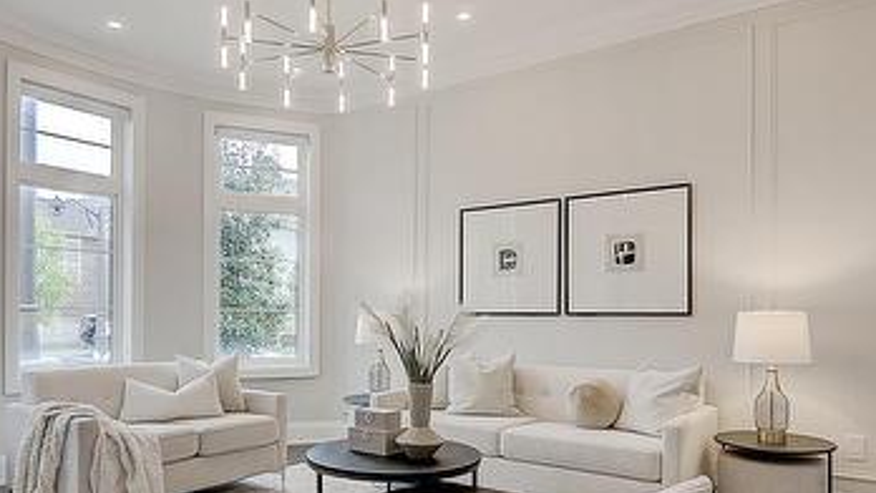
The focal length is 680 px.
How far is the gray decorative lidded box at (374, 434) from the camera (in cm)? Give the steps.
Opposite edges: (347, 431), (400, 431)
Actual span ≈ 25.5 cm
Span in pixels = 400 - 347 = 53 px
Distance from the camera = focal length * actual span / span in pixels = 680 * 25.5 / 53 = 327.2 cm
